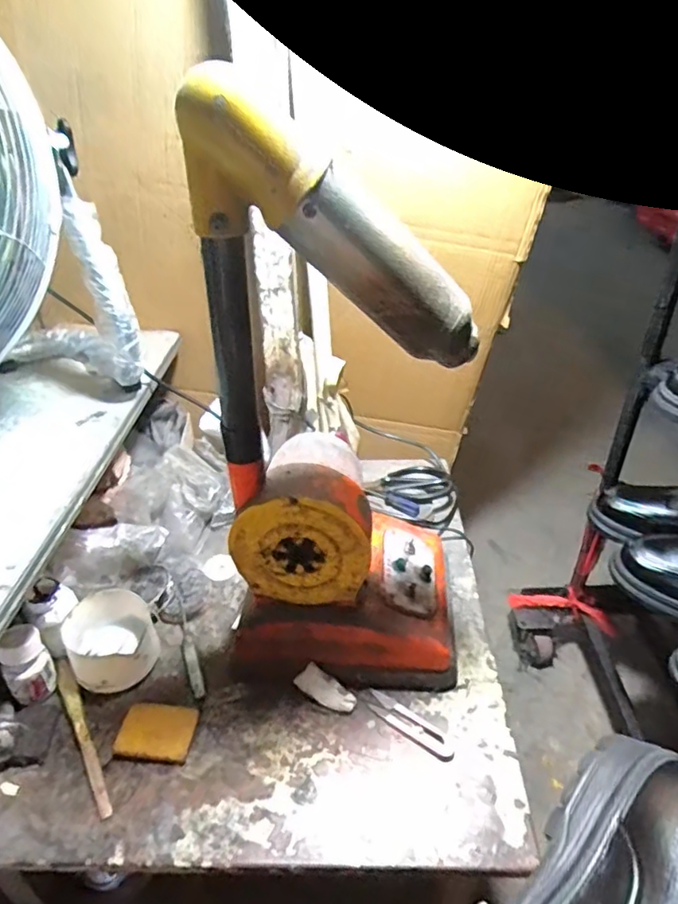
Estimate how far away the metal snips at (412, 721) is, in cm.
55.3
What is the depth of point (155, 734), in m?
0.538
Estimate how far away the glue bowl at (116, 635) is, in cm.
60.1
